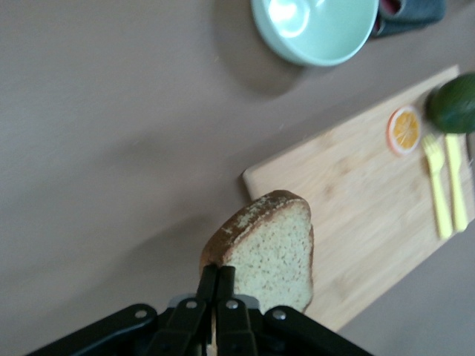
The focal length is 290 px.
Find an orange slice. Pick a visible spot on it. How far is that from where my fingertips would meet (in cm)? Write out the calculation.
Where the fingertips would meet: pixel (220, 283), depth ≈ 16.4 cm
Orange slice: pixel (403, 133), depth ≈ 35.0 cm
Ahead = object depth - fingertip depth = 35.0 - 16.4 = 18.6 cm
Right of the fingertips ≈ 21.2 cm
Down from the fingertips ≈ -11.6 cm
Total distance = √(ahead² + right² + down²) = √(18.6² + 21.2² + (-11.6)²) = 30.5 cm
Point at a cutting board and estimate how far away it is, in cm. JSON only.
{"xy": [368, 194], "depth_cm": 34.6}
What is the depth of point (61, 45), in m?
0.22
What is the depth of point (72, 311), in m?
0.24
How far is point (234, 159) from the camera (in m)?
0.29
